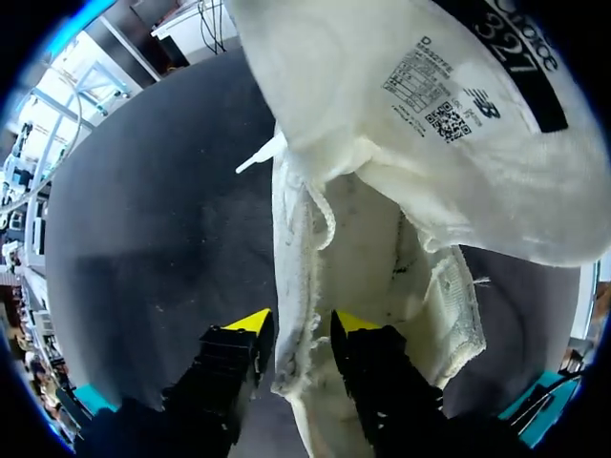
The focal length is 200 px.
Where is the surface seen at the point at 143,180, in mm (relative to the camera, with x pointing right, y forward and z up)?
(-192, 180, 64)

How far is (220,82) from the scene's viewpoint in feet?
0.615

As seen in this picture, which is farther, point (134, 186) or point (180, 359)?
point (134, 186)

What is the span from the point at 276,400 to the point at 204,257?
0.505 feet

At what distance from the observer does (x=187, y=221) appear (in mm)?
169

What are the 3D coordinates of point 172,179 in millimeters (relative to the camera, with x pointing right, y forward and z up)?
(-139, 176, 57)

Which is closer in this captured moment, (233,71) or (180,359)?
(180,359)

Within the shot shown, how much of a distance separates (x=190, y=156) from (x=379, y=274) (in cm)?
21.1

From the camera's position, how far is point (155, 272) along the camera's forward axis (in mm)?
166

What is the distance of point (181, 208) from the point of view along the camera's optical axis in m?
0.171

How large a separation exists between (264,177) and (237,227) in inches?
1.91

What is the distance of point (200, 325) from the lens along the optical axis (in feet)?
0.517

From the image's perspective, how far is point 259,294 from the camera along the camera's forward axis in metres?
0.157

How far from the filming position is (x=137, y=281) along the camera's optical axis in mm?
167

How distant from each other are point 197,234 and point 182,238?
18mm

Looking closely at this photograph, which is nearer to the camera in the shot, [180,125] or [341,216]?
[341,216]

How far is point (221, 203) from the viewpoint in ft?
0.550
